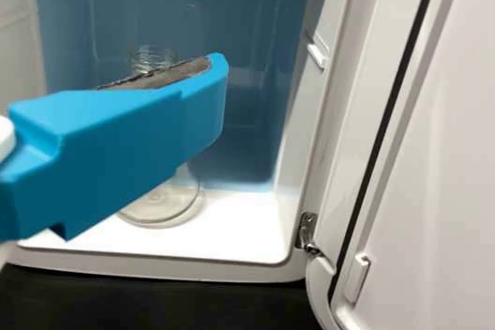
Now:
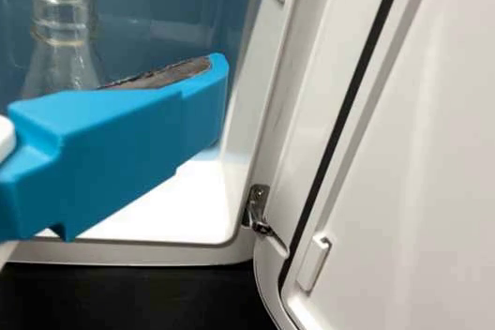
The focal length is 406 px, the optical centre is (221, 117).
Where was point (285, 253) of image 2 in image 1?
[332, 271]
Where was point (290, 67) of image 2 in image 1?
[330, 117]
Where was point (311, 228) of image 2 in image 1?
[353, 248]
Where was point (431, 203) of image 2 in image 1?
[445, 226]
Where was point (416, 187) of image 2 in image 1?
[433, 213]
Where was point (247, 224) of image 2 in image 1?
[299, 246]
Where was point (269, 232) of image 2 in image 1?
[318, 253]
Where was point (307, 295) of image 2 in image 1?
[353, 307]
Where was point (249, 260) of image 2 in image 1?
[303, 278]
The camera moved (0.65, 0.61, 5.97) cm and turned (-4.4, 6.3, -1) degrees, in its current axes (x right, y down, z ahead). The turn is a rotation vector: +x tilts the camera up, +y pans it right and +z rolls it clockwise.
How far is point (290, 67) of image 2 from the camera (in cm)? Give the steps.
Match in image 1: (330, 117)
Lens distortion: small
With the camera's turn undone = (330, 117) rotated by (4.4, -6.3, 1) degrees = (284, 88)
Disparity in y = 88 - 67 = 21 px
Pixels from centre = 88 - 117 = -29 px
Depth = (focal length · move down - pixels from centre · move ahead) / disparity = (406 · 0.61 - (-29) · 5.97) / 21 = (247.66 - (-173.13)) / 21 = 420.79 / 21 = 20.0 cm
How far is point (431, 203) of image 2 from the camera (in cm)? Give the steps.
Match in image 1: (445, 226)
Lens distortion: small
With the camera's turn undone = (445, 226) rotated by (4.4, -6.3, 1) degrees = (385, 192)
Disparity in x = 385 - 431 = -46 px
Pixels from centre = 385 - 221 = 164 px
Depth = (focal length · move right - pixels from centre · move ahead) / disparity = (406 · 0.65 - 164 · 5.97) / (-46) = (263.9 - 979.08) / (-46) = -715.18 / (-46) = 15.5 cm
